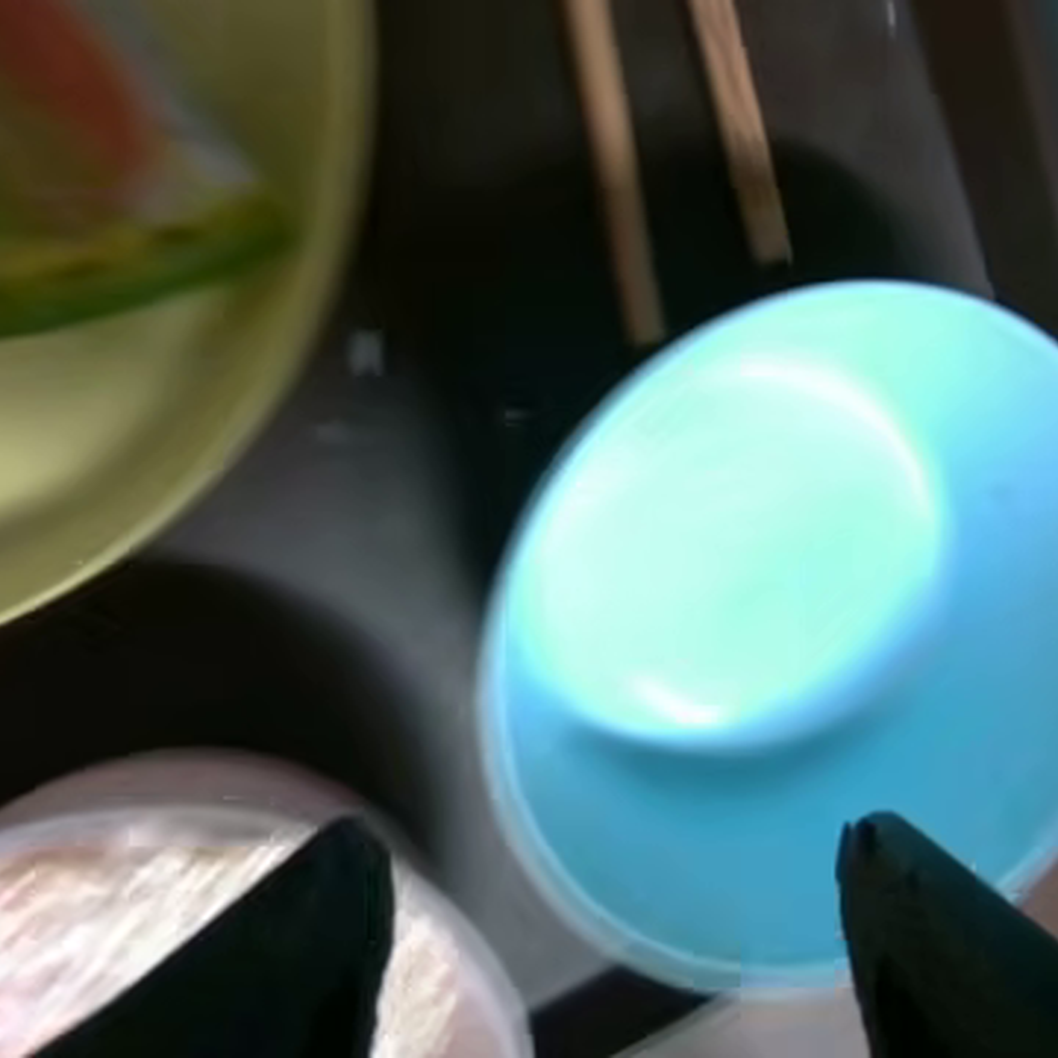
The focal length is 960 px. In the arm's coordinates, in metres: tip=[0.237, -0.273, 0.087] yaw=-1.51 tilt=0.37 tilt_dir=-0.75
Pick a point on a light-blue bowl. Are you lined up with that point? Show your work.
Light-blue bowl: pixel (824, 627)
Spot straight below the gripper: (510, 695)
Gap right in the picture: about 0.074 m
Gap up in the picture: about -0.006 m (as if seen from straight overhead; perspective puts the point's pixel above the landing spot)
Picture right, in the arm's axes = (cos(yaw), sin(yaw)) = (cos(-1.51), sin(-1.51)) = (0.061, -0.998)
Picture up, in the arm's axes = (-sin(yaw), cos(yaw)) = (0.998, 0.061)
Move = gap right * picture right + gap up * picture up = 0.074 * (0.061, -0.998) + (-0.006) * (0.998, 0.061) = (-0.001, -0.074) m
Goal = tip + move = (0.237, -0.273) + (-0.001, -0.074) = (0.236, -0.347) m
Length of the move = sqrt((-0.001)^2 + (-0.074)^2) = 0.074 m
Lined up (within 0.02 m)? 0.074 >= 0.02, so no
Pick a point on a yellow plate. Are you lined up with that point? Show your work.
Yellow plate: pixel (22, 454)
Spot straight below the gripper: (510, 695)
Gap right in the picture: about -0.072 m
Gap up in the picture: about 0.032 m
Picture right, in the arm's axes = (cos(yaw), sin(yaw)) = (cos(-1.51), sin(-1.51)) = (0.061, -0.998)
Picture up, in the arm's axes = (-sin(yaw), cos(yaw)) = (0.998, 0.061)
Move = gap right * picture right + gap up * picture up = -0.072 * (0.061, -0.998) + 0.032 * (0.998, 0.061) = (0.028, 0.074) m
Goal = tip + move = (0.237, -0.273) + (0.028, 0.074) = (0.265, -0.199) m
Length of the move = sqrt(0.028^2 + 0.074^2) = 0.079 m
Lined up (within 0.02 m)? 0.079 >= 0.02, so no
